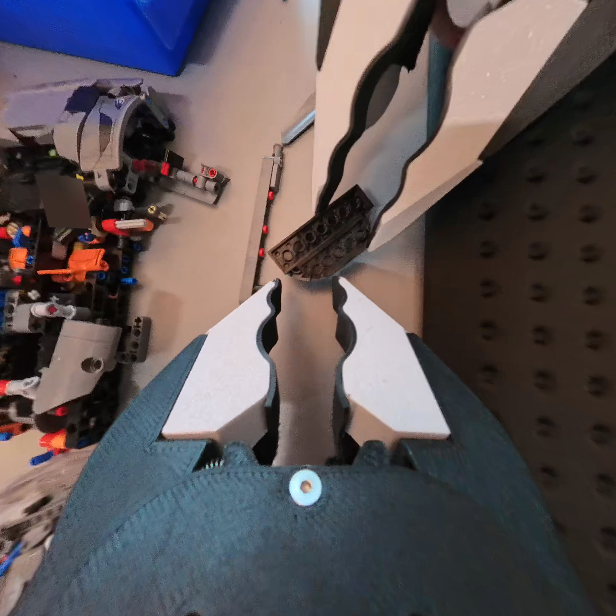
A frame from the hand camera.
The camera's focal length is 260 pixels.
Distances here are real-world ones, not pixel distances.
| Distance (the spot at pixel (x=83, y=445), the spot at pixel (x=3, y=408)) | 5.8 centimetres |
| the spot at pixel (x=2, y=166) to the spot at pixel (x=364, y=321) straight line | 24.0 centimetres |
| the spot at pixel (x=594, y=260)/the spot at pixel (x=63, y=481) farther from lens | the spot at pixel (x=63, y=481) |
| depth reading for the spot at pixel (x=364, y=321) | 9.9 centimetres |
| the spot at pixel (x=83, y=445) depth value | 14.5 centimetres |
| dist the spot at pixel (x=594, y=260) to the spot at pixel (x=451, y=427) | 13.7 centimetres |
